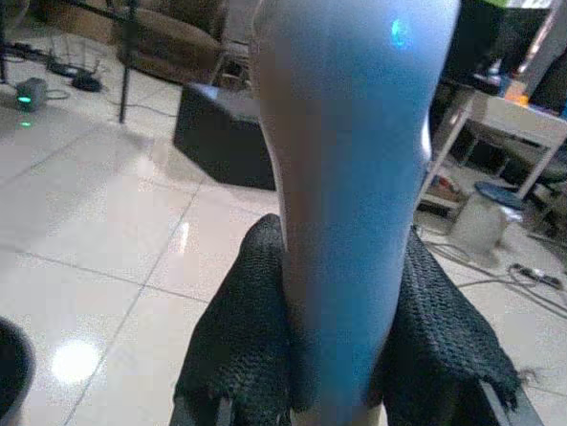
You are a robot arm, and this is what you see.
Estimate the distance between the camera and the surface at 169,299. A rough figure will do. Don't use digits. Thirty-nine inches
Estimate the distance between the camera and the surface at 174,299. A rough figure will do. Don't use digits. Thirty-nine inches
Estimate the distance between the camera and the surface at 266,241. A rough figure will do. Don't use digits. Three inches
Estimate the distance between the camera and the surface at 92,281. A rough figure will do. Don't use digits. Thirty-eight inches
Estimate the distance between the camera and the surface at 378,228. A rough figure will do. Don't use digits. Two inches
